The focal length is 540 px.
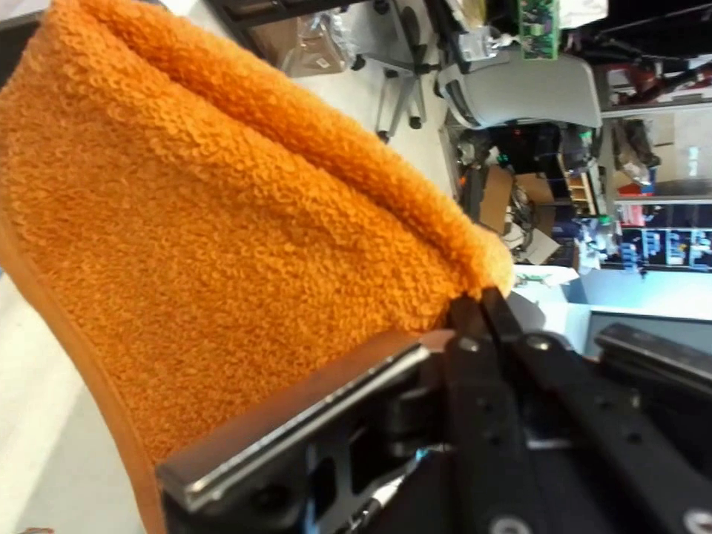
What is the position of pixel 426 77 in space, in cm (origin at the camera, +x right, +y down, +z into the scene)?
(34.4, -92.7, 264.2)

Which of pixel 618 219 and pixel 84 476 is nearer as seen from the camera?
pixel 84 476

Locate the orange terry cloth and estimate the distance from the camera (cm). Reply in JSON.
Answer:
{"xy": [229, 252], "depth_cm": 15.9}

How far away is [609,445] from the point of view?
81 millimetres

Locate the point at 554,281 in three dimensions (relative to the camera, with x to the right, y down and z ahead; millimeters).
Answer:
(1285, 93, 3446)

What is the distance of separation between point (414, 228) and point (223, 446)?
86 millimetres

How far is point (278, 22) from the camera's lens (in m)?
1.668

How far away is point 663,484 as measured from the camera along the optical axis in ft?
0.236

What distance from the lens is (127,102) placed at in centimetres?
15.7

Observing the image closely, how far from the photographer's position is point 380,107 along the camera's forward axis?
235.0cm

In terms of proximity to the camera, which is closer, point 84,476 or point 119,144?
point 119,144

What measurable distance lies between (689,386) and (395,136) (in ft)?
7.957

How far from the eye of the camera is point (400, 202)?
15.2 centimetres

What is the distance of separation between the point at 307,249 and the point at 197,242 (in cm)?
3.3

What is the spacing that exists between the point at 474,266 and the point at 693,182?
3890mm

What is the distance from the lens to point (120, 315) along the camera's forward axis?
6.65 inches

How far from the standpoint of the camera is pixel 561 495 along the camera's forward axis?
0.262 ft

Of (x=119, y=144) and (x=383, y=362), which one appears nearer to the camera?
(x=383, y=362)
